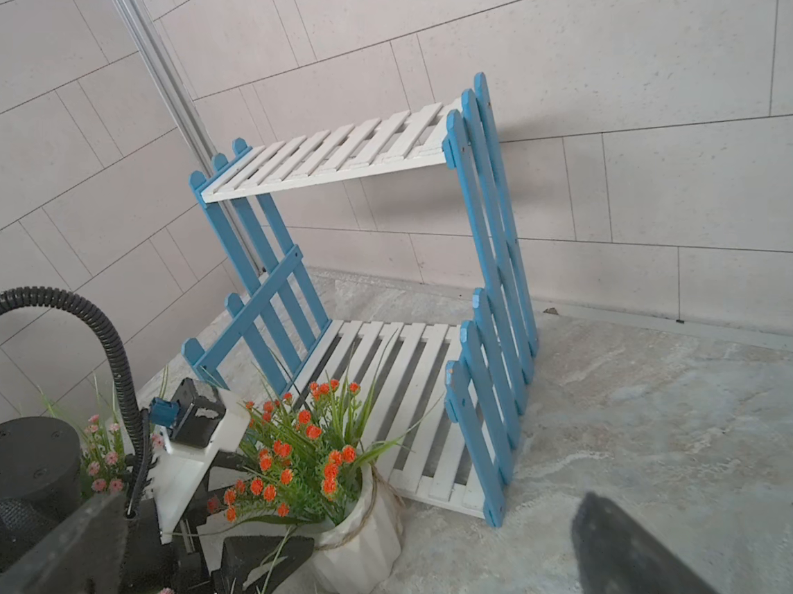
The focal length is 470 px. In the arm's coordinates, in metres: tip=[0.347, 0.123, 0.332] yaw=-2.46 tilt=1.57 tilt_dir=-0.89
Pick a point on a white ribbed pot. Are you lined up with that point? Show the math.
White ribbed pot: pixel (356, 550)
Going straight down, the gripper lands: below the picture
Error right in the picture ≈ -0.095 m
Error up in the picture ≈ 0.171 m
Picture right, in the arm's axes = (cos(yaw), sin(yaw)) = (cos(-2.46), sin(-2.46)) = (-0.777, -0.630)
Picture up, in the arm's axes = (-sin(yaw), cos(yaw)) = (0.630, -0.777)
Move = error right × picture right + error up × picture up = -0.095 × (-0.777, -0.630) + 0.171 × (0.630, -0.777) = (0.182, -0.073) m
New position = tip + move = (0.347, 0.123) + (0.182, -0.073) = (0.529, 0.050) m
Distance to move = √(0.182² + (-0.073)²) = 0.196 m
Lined up (within 0.02 m)? 0.196 ≥ 0.02, so no
